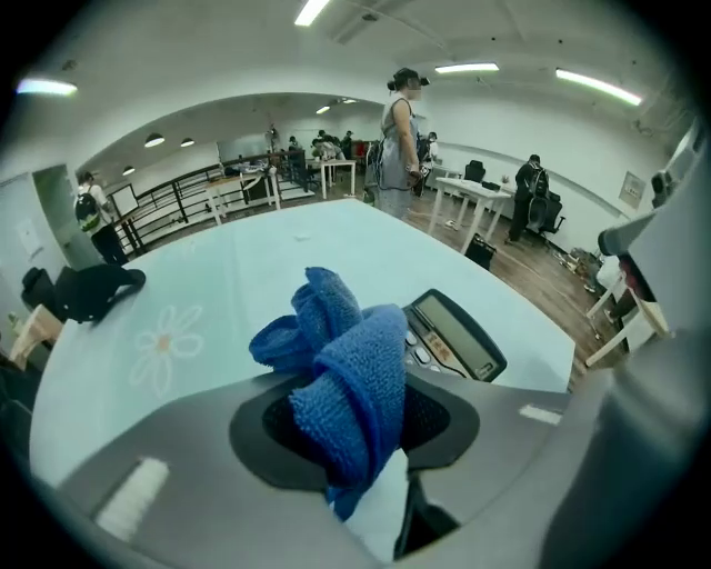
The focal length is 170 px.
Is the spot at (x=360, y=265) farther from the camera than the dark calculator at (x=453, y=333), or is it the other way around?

spot at (x=360, y=265)

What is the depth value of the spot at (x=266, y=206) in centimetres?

283

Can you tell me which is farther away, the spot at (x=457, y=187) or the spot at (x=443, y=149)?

spot at (x=443, y=149)

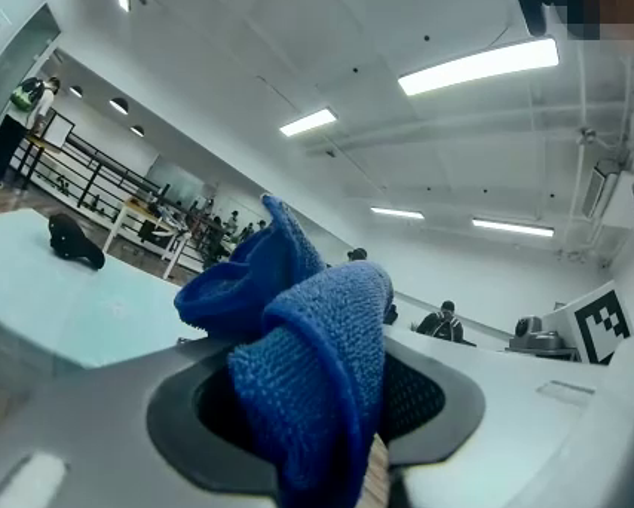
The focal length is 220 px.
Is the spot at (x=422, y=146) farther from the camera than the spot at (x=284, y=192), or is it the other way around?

spot at (x=284, y=192)

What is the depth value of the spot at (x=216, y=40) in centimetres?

247

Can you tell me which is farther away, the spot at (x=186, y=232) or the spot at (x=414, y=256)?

spot at (x=414, y=256)

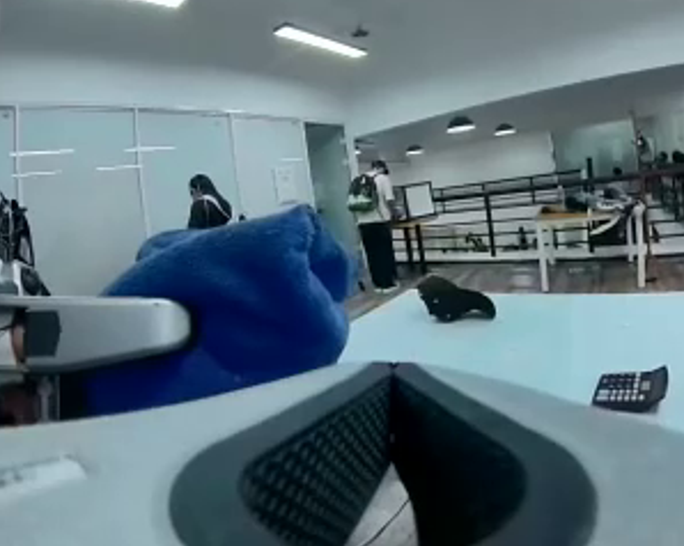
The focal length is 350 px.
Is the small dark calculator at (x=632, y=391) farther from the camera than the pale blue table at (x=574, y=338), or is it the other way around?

pale blue table

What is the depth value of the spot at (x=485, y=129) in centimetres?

565

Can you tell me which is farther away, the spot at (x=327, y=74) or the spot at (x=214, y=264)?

spot at (x=327, y=74)

